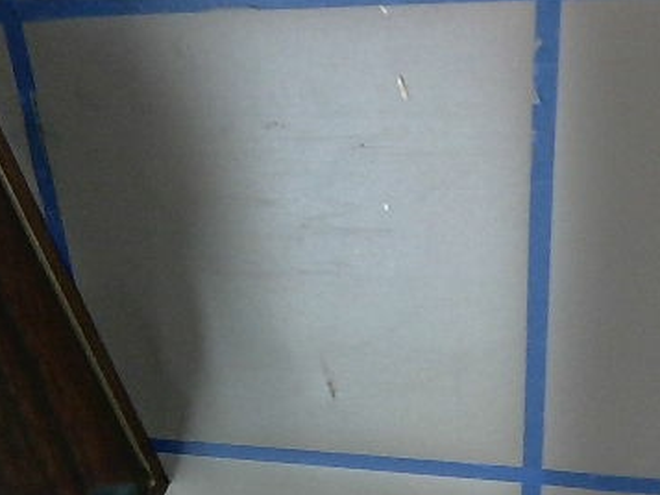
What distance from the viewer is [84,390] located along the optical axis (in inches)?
17.11

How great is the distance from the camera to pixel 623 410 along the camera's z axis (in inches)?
15.99

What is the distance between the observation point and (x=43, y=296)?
0.422 m

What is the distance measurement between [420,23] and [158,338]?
21.1 cm

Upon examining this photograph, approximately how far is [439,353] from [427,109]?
120 millimetres

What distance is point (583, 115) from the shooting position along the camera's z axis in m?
0.358

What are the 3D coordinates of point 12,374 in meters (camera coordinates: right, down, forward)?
(-0.143, 0.057, 0.389)

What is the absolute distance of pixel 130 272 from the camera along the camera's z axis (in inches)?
17.28

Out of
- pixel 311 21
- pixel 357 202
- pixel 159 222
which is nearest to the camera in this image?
pixel 311 21

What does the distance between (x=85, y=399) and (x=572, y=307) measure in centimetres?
24.2

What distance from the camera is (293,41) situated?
37.3 cm

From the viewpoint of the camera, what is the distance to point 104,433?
443 mm

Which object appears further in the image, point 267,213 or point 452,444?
point 452,444

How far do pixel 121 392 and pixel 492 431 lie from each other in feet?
0.648

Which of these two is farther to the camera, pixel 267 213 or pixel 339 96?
pixel 267 213

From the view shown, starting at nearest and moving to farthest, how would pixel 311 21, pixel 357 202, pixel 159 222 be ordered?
pixel 311 21
pixel 357 202
pixel 159 222

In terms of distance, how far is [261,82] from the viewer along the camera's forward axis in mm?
384

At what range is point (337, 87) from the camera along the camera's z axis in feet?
1.236

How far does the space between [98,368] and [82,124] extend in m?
0.127

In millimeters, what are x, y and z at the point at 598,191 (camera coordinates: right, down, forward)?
(114, -24, 368)

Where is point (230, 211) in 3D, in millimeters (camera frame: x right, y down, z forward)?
(-47, -17, 412)

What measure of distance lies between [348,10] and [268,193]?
0.091 metres

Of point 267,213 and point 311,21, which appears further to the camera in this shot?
point 267,213
